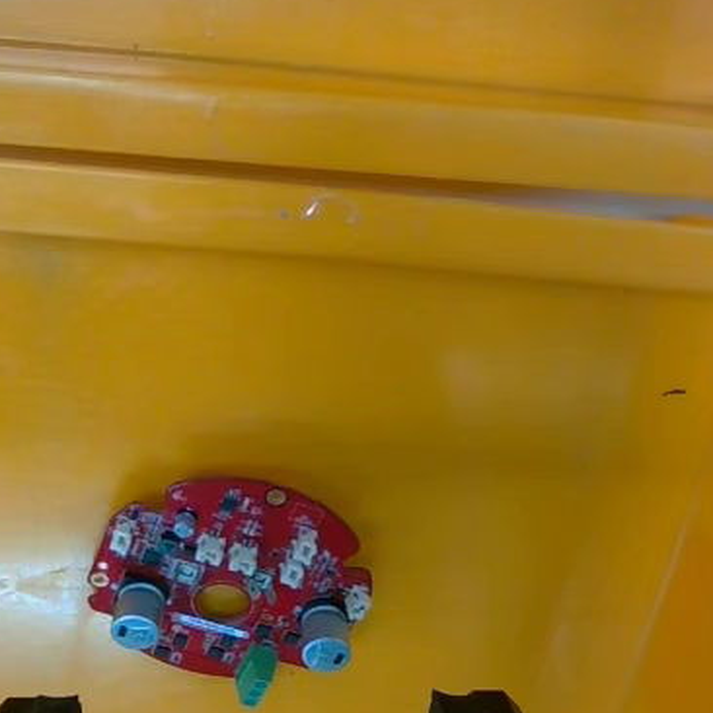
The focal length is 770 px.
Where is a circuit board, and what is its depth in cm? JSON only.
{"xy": [223, 567], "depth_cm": 24.7}
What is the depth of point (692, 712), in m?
0.264
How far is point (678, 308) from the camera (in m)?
0.236
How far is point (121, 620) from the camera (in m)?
0.241
